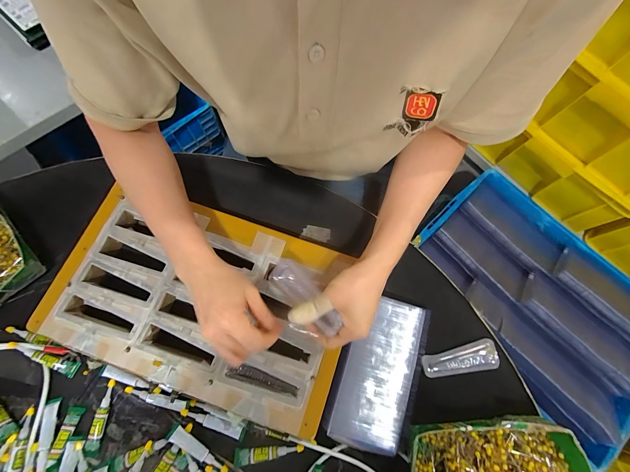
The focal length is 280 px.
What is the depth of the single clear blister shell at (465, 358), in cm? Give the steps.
Edge pixels: (421, 364), (498, 353)
Actual size ≈ 10.6 cm
Apparent size = √((498 - 421)² + (364 - 353)²) = 78 px
Depth = focal length × actual size / apparent size = 280 × 10.6 / 78 = 38.1 cm
